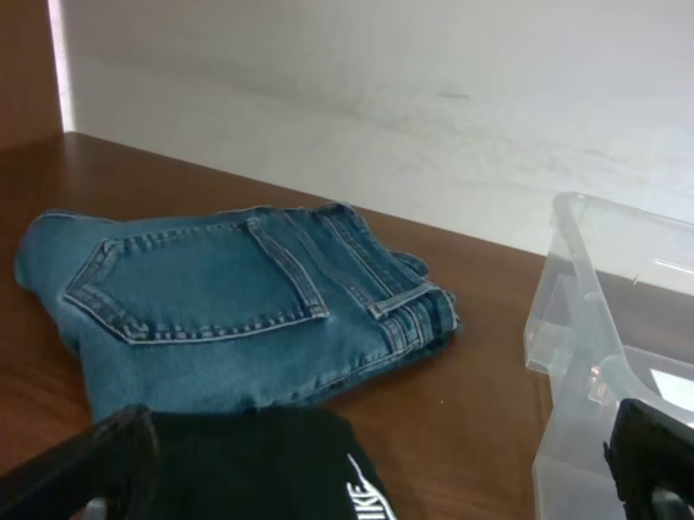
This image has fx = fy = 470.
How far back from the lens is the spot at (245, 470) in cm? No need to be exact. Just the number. 24
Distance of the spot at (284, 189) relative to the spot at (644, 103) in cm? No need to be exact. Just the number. 45
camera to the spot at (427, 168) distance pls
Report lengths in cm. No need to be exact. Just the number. 60
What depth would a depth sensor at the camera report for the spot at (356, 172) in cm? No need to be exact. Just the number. 62
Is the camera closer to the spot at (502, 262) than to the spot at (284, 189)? yes
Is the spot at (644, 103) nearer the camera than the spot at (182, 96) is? yes
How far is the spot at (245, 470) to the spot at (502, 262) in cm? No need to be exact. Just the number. 42
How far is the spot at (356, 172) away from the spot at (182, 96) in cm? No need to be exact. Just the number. 25
